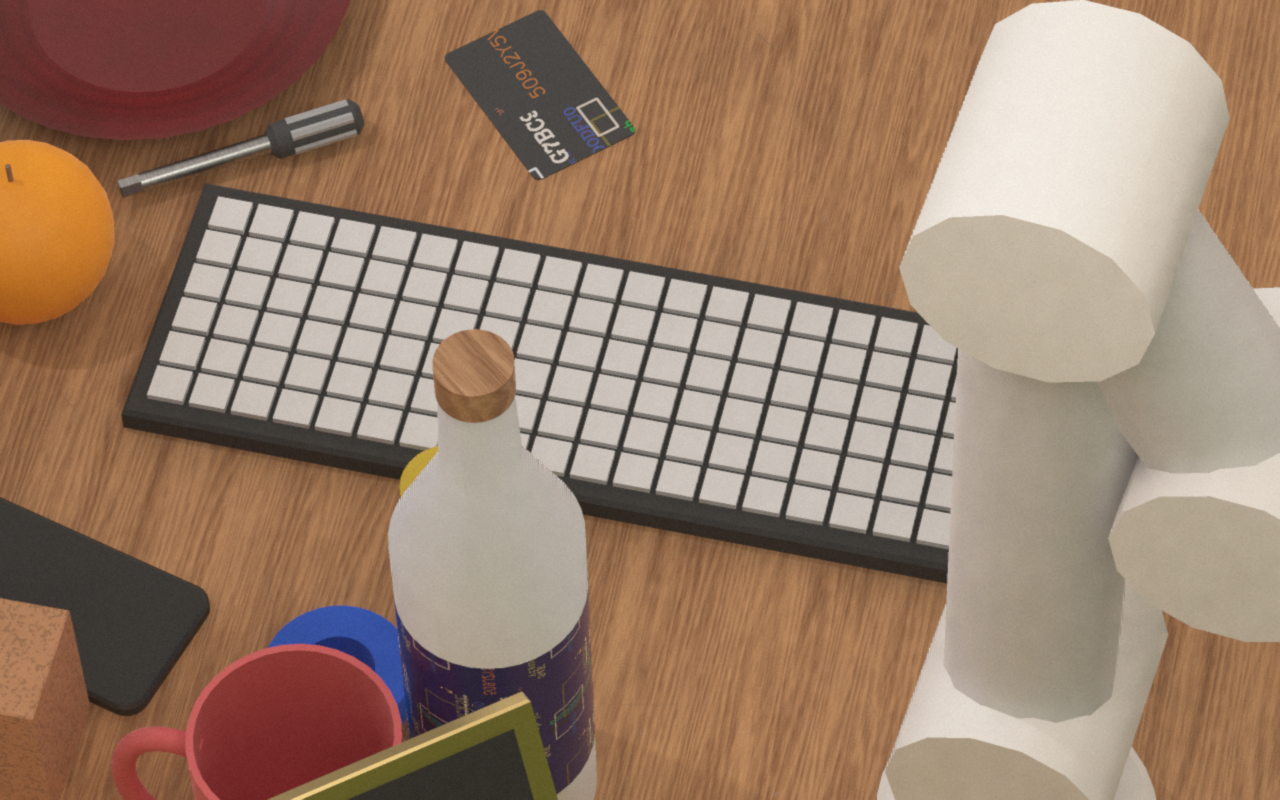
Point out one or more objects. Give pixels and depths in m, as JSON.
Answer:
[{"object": "bottle", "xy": [493, 570], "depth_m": 1.791}, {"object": "keyboard", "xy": [595, 374], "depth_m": 2.076}]

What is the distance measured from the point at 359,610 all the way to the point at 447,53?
317mm

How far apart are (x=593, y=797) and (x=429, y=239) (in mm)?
288

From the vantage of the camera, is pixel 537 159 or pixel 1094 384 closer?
pixel 1094 384

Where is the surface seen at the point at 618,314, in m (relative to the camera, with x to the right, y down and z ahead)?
(-0.009, -0.038, 2.091)

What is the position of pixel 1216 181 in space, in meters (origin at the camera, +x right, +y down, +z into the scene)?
(0.261, -0.099, 2.149)

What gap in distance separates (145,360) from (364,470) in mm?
111

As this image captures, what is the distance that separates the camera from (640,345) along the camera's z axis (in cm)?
208.1

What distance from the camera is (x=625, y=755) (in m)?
1.982

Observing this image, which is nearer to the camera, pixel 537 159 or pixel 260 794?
pixel 260 794

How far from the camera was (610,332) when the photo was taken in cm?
208.9

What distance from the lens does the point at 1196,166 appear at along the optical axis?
157.5 cm

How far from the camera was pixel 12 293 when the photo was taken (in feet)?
6.780

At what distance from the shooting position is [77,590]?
202.3cm

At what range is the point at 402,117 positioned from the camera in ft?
7.143

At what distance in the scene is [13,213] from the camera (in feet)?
6.750

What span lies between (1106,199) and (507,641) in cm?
37.8

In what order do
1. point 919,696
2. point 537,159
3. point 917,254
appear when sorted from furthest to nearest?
point 537,159 → point 919,696 → point 917,254
